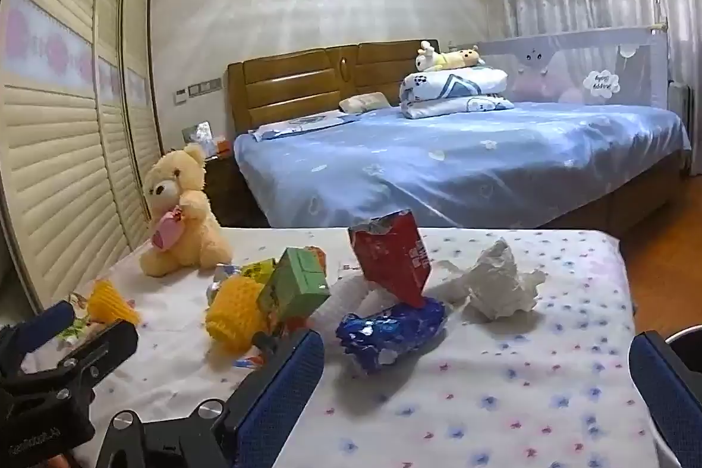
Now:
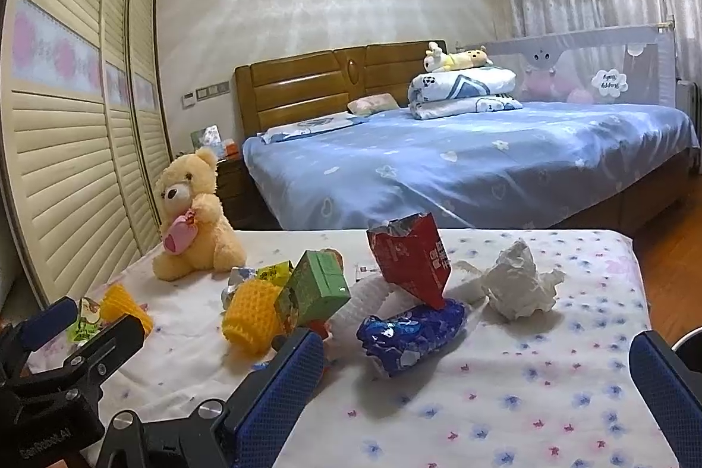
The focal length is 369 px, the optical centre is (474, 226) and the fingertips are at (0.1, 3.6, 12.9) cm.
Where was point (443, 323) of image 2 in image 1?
[422, 322]
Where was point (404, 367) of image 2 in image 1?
[382, 366]
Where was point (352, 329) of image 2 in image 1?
[331, 327]
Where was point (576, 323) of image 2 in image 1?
[557, 324]
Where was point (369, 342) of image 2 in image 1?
[347, 340]
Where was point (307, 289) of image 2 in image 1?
[287, 286]
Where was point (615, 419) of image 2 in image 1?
[594, 421]
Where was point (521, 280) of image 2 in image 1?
[502, 280]
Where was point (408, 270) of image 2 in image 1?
[387, 268]
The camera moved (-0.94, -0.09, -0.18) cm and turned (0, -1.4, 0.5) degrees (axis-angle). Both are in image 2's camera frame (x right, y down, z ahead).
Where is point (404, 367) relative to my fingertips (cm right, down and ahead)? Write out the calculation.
Same point in image 1: (382, 366)
Lens distortion: too large to triangulate
Depth: about 26.3 cm
Right of the camera: about -5.3 cm
Down from the camera: about 10.8 cm
Offset = (right, down, depth) - fingertips = (-5.3, 10.8, 26.3) - (0.1, 3.6, 12.9) = (-5.4, 7.2, 13.4) cm
Between the fingers? no
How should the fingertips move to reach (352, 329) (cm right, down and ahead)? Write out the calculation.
Same point in image 1: (331, 327)
Lens distortion: too large to triangulate
Depth: about 29.8 cm
Right of the camera: about -10.5 cm
Down from the camera: about 8.9 cm
Offset = (right, down, depth) - fingertips = (-10.5, 8.9, 29.8) - (0.1, 3.6, 12.9) = (-10.6, 5.3, 16.9) cm
Between the fingers? no
